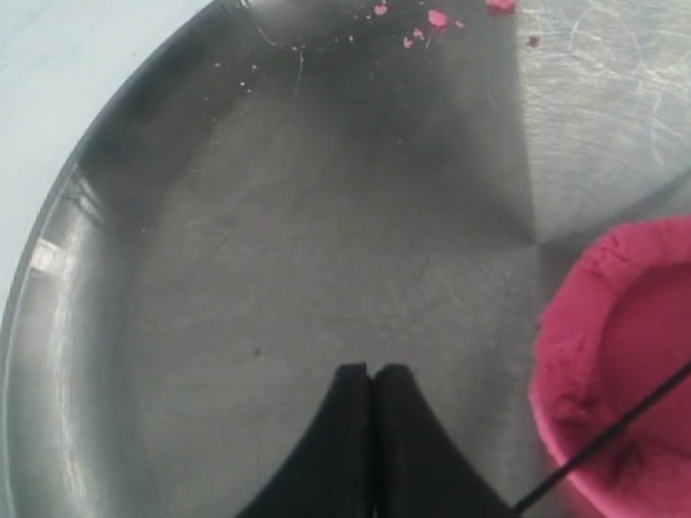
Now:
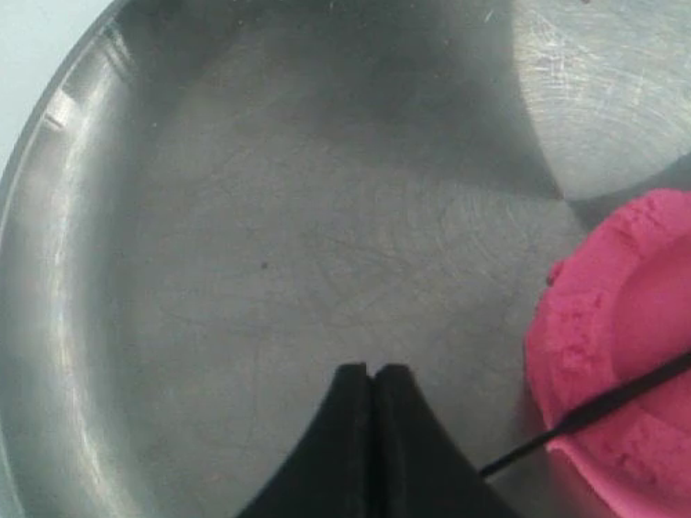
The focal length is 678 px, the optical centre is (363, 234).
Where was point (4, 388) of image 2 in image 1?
[20, 511]
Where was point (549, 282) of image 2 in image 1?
[531, 329]
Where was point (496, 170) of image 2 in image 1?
[468, 223]
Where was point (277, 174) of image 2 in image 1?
[260, 259]
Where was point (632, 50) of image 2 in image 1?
[584, 86]
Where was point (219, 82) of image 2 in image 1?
[198, 179]
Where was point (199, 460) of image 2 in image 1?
out of view
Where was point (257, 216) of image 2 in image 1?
[246, 303]
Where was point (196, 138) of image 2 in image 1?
[183, 237]
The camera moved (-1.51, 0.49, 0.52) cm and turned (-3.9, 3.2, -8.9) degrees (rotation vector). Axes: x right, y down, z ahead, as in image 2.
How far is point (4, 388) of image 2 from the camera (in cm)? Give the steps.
In image 1: (20, 511)
Lens distortion: small
With the camera's turn undone = (20, 511) rotated by (3.9, -3.2, 8.9) degrees = (-56, 407)
Shift in x = -56 − 4 = -60 px
Pixels from centre = -56 − 363 = -419 px
Depth = (focal length × move right − pixels from centre × move ahead) / shift = (678 × (-1.51) − (-419) × 0.52) / (-60) = (-1023.78 − (-217.88)) / (-60) = -805.9 / (-60) = 13.4 cm
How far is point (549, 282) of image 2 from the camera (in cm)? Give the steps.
In image 1: (531, 329)
Lens distortion: small
With the camera's turn undone = (531, 329) rotated by (3.9, -3.2, 8.9) degrees = (477, 303)
Shift in x = 477 − 549 = -72 px
Pixels from centre = 477 − 363 = 114 px
Depth = (focal length × move right − pixels from centre × move ahead) / shift = (678 × (-1.51) − 114 × 0.52) / (-72) = (-1023.78 − 59.28) / (-72) = -1083.06 / (-72) = 15.0 cm
